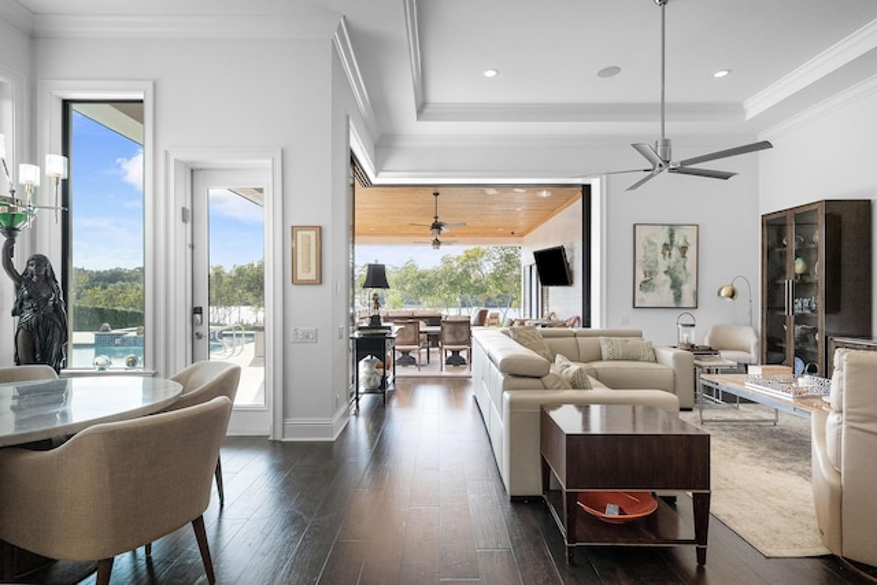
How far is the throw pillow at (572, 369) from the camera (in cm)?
310.0
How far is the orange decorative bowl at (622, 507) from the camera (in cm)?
228.3
